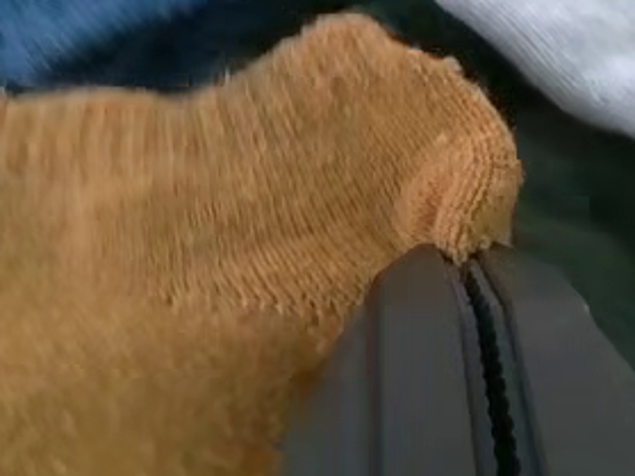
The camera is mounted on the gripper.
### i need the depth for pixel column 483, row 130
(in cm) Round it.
Depth: 10cm.

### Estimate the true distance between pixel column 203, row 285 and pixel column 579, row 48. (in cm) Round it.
The distance is about 6cm.

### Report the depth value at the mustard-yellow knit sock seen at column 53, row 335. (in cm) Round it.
Roughly 10cm.

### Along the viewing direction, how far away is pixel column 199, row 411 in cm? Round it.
Pixel column 199, row 411 sits about 9cm away.

